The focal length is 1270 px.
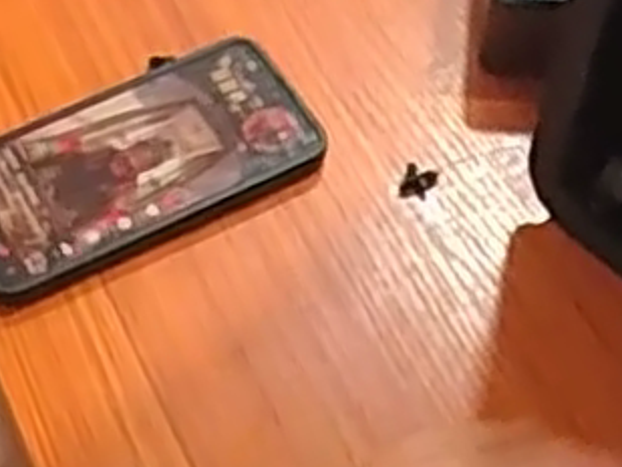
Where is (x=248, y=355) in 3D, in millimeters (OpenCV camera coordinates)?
(-25, 49, 511)

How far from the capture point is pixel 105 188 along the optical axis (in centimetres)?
55.0

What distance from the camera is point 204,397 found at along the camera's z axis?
0.499 metres

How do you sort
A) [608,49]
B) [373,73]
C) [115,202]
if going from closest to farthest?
1. [608,49]
2. [115,202]
3. [373,73]

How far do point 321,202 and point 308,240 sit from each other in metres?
0.022

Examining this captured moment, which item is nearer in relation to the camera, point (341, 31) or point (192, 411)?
point (192, 411)

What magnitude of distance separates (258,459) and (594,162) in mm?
184

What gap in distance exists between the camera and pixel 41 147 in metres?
0.563

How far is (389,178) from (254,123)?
0.213 ft

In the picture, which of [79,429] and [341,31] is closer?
[79,429]

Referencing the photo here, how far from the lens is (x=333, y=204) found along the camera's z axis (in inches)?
22.12

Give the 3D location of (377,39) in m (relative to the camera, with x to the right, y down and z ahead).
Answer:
(0.032, -0.094, 0.622)

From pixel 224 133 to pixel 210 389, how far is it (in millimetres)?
127

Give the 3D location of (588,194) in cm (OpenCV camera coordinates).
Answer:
(11.6, -1.6, 54.0)

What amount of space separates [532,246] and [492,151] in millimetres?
52

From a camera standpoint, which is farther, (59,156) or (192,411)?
(59,156)

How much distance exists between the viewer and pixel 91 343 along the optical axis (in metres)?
0.517

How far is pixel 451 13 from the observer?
632 mm

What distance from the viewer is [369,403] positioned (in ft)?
1.635

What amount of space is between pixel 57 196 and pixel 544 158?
20.7cm

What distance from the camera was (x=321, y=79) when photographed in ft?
1.997

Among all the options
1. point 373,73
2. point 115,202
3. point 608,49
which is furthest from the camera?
point 373,73

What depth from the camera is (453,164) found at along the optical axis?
1.883 feet
